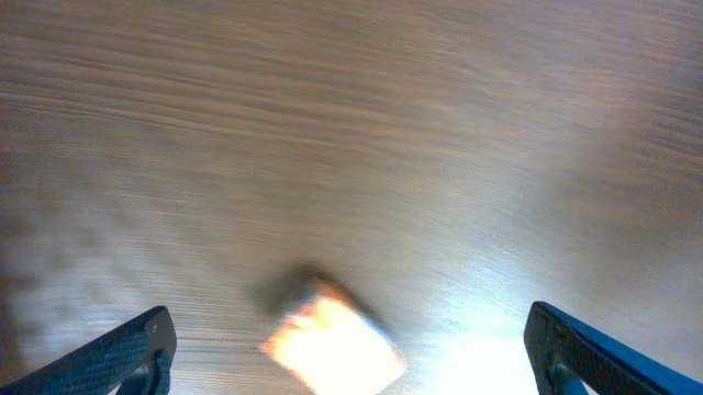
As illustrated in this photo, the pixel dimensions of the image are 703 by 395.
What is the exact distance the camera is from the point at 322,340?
22.2cm

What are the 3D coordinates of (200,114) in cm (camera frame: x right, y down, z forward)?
(-8.7, -4.8, 20.3)

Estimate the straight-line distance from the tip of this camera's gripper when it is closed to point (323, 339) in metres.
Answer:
0.139

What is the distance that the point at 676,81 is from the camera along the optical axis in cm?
20.0

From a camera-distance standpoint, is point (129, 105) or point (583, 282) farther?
point (583, 282)

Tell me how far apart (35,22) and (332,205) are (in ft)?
0.610

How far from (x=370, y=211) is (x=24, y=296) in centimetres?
24.1

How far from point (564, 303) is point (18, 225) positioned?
362 mm

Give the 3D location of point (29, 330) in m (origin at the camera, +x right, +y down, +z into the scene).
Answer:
(-0.227, 0.093, 0.247)

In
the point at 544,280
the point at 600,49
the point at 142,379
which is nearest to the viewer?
the point at 142,379

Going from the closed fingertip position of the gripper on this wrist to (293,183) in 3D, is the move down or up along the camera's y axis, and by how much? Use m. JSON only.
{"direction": "up", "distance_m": 0.042}

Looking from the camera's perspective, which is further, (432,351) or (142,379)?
(432,351)

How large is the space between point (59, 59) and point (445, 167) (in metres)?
0.224

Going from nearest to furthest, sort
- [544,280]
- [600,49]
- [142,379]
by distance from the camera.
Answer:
[142,379], [600,49], [544,280]

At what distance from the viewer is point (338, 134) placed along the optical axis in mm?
207

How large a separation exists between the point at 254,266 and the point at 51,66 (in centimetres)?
16.0

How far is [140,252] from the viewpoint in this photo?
9.03 inches

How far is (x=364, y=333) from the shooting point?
8.96 inches

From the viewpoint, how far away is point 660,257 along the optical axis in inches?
9.26

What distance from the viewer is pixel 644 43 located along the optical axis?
193 millimetres

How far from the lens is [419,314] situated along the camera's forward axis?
0.809 ft

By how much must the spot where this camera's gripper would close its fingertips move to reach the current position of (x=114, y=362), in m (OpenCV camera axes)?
(-0.049, 0.000, -0.022)

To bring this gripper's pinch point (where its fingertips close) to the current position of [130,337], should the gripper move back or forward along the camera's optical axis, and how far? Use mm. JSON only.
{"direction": "back", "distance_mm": 18}

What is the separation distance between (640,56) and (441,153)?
0.395ft

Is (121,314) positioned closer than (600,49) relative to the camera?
No

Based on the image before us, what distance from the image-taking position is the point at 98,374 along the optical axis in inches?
2.72

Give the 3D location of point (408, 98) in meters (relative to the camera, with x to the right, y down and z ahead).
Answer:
(0.031, -0.056, 0.201)
